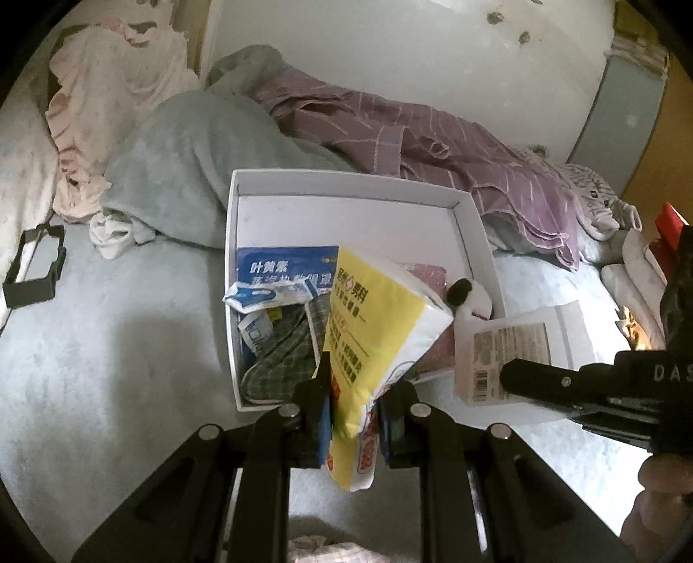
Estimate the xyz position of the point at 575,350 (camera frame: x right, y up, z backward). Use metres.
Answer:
(0.124, -0.034, -0.106)

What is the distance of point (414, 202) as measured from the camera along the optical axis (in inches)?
11.66

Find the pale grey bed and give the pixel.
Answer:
(108,347)

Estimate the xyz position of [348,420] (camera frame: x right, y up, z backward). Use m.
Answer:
(-0.001, -0.045, -0.085)

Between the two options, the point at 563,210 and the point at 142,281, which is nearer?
the point at 142,281

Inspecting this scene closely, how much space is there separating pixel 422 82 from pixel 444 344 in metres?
1.068

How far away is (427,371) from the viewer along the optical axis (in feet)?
0.720

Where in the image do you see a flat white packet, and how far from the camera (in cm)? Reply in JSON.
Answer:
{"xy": [520, 342], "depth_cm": 13.0}

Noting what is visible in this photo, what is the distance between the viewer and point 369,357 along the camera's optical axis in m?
0.080

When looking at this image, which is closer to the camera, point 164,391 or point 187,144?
point 164,391

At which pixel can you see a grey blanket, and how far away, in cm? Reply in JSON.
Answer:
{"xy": [182, 151], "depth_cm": 20.5}

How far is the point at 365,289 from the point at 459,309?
0.180 meters

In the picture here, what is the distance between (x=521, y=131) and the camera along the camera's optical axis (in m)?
0.937

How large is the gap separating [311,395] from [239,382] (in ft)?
0.341

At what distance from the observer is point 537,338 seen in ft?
0.412

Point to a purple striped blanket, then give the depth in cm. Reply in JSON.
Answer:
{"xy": [433, 143], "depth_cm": 41.6}

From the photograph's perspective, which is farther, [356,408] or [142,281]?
[142,281]

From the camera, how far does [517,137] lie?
966 millimetres

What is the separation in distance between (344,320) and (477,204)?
0.978ft

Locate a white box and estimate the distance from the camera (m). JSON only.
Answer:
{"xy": [347, 184], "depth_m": 0.249}

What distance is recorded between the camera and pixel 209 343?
0.675 feet

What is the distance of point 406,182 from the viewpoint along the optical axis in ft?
0.847

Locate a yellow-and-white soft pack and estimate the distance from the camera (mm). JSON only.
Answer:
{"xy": [377, 338], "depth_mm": 78}
